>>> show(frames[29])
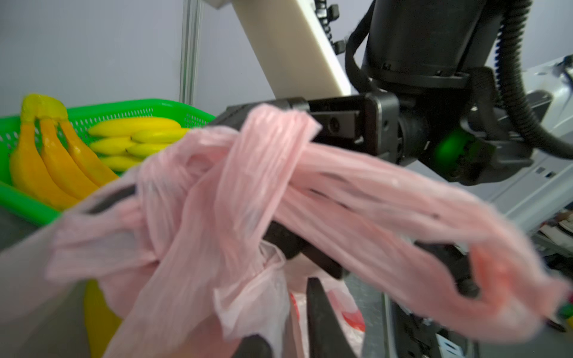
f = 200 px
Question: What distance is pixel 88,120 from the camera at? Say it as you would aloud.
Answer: thirty-five centimetres

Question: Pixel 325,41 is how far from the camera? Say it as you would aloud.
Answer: eight centimetres

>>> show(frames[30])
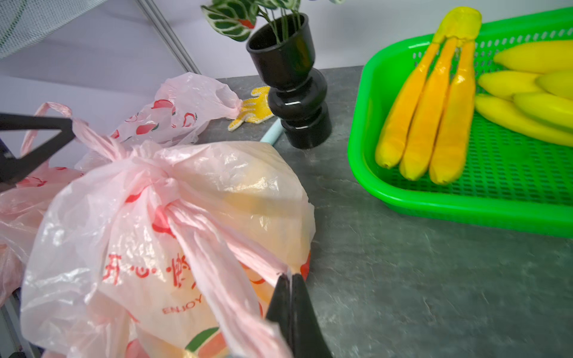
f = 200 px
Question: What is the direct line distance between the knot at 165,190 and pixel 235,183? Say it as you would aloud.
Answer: six centimetres

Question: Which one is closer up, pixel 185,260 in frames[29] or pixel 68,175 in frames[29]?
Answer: pixel 185,260 in frames[29]

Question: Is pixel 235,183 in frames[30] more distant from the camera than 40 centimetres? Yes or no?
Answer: no

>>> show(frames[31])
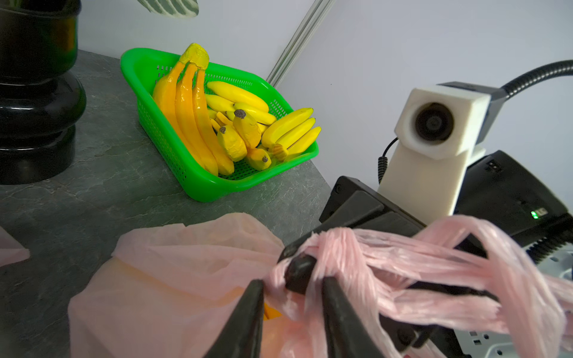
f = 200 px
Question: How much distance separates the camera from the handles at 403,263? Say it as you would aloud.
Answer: nine centimetres

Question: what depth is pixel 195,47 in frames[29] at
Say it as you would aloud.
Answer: sixty-four centimetres

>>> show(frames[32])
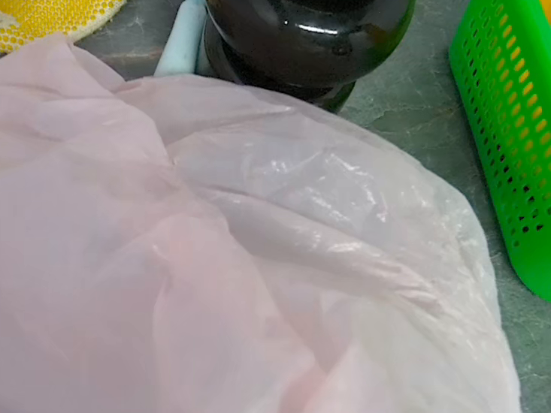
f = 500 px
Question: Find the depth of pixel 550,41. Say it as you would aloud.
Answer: twenty-eight centimetres

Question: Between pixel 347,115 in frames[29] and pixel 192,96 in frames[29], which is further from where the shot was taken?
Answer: pixel 192,96 in frames[29]

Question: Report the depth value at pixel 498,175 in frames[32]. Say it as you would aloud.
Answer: thirty-four centimetres

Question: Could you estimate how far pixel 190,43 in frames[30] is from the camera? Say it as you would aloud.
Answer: sixty-six centimetres

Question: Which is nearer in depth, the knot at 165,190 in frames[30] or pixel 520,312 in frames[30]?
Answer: the knot at 165,190 in frames[30]

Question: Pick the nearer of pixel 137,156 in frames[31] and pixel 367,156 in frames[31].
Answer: pixel 137,156 in frames[31]

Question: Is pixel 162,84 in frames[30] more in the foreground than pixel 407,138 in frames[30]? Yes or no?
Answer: no

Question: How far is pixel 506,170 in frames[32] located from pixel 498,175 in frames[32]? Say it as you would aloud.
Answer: one centimetre

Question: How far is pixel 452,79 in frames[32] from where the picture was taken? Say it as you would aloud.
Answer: forty centimetres

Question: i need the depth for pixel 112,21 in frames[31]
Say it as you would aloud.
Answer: thirty-nine centimetres

